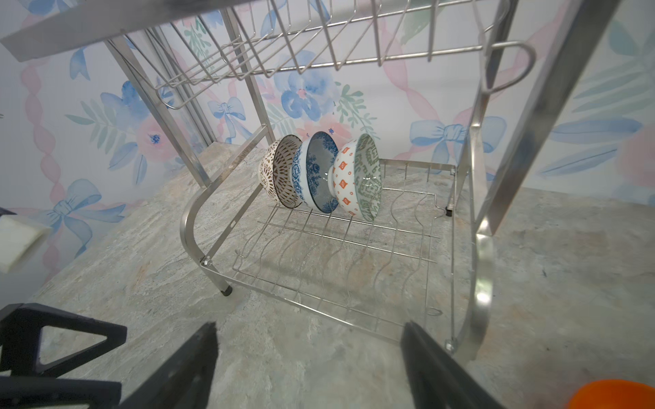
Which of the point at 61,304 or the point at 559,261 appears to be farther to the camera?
the point at 61,304

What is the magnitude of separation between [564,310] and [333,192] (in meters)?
0.306

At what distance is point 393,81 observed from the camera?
0.405 meters

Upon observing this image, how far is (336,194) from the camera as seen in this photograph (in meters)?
0.321

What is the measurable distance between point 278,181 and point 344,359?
244 mm

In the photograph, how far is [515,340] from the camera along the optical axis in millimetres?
260

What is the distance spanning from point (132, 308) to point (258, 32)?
0.530 m

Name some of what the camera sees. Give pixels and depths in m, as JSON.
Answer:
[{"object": "dish rack", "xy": [190, 219], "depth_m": 0.294}]

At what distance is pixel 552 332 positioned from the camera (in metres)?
0.258

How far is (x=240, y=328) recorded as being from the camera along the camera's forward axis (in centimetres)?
32.9

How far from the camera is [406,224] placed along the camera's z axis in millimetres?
393

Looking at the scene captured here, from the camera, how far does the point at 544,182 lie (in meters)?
0.382

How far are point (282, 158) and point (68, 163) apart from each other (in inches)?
19.82

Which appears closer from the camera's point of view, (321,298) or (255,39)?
(321,298)

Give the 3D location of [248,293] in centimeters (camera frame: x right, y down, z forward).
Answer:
(-10.3, 13.1, 36.4)

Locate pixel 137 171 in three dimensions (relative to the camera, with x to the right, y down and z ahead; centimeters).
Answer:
(-47.1, -8.3, 61.8)

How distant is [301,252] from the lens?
397mm

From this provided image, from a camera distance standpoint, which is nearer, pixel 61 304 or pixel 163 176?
pixel 61 304
